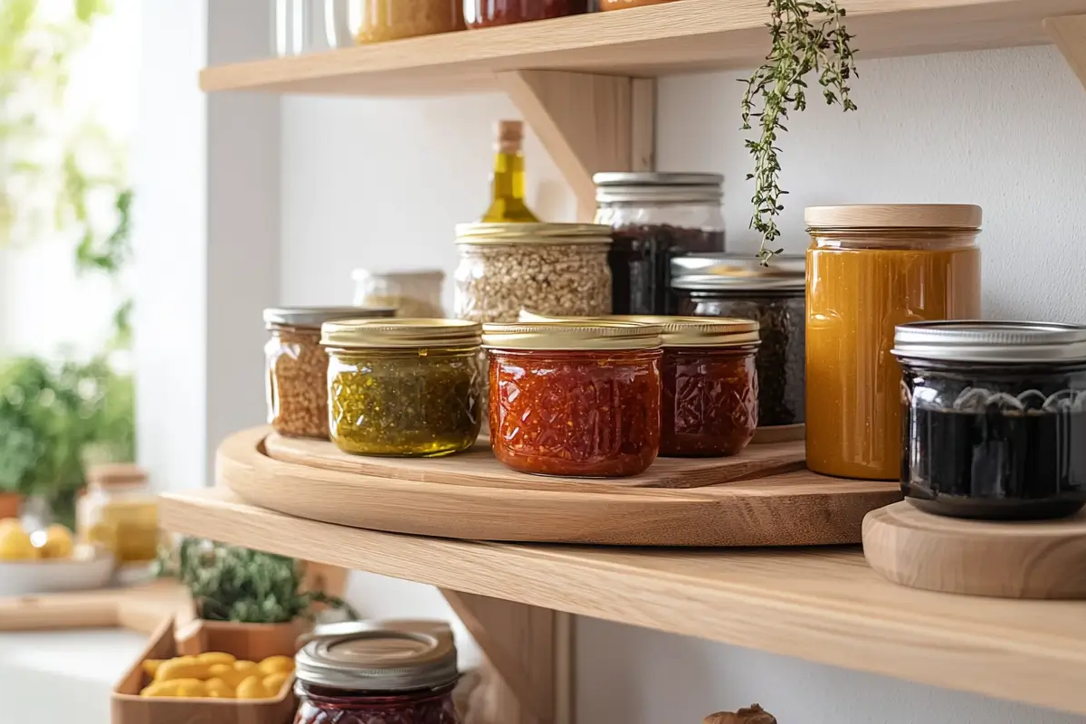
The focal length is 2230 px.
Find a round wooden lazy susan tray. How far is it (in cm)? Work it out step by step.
Pixel: (558, 500)
Edges: (217, 478), (894, 500)
Size in the image = √((894 − 217)² + (500 − 478)²) = 677 px
Physical size ≈ 29.9 cm
Depth = focal length × physical size ÷ size in the image = 2230 × 29.9 ÷ 677 = 98.5 cm
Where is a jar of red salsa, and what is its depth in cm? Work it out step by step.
Pixel: (575, 396)
Edges: (490, 382), (660, 412)
Size in the image = √((660 − 490)² + (412 − 382)²) = 173 px
Physical size ≈ 7.6 cm
Depth = focal length × physical size ÷ size in the image = 2230 × 7.6 ÷ 173 = 98.0 cm
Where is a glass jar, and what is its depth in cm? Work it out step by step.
Pixel: (866, 317)
Edges: (828, 473), (913, 204)
Size in the image = √((913 − 828)² + (473 − 204)²) = 282 px
Physical size ≈ 12.3 cm
Depth = focal length × physical size ÷ size in the image = 2230 × 12.3 ÷ 282 = 97.3 cm
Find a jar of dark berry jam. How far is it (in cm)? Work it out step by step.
Pixel: (995, 417)
Edges: (960, 321), (1034, 519)
Size in the image = √((1034 − 960)² + (519 − 321)²) = 211 px
Physical size ≈ 8.4 cm
Depth = focal length × physical size ÷ size in the image = 2230 × 8.4 ÷ 211 = 88.8 cm
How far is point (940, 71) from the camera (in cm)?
108.4
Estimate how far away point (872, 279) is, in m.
0.962
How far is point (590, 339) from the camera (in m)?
0.960
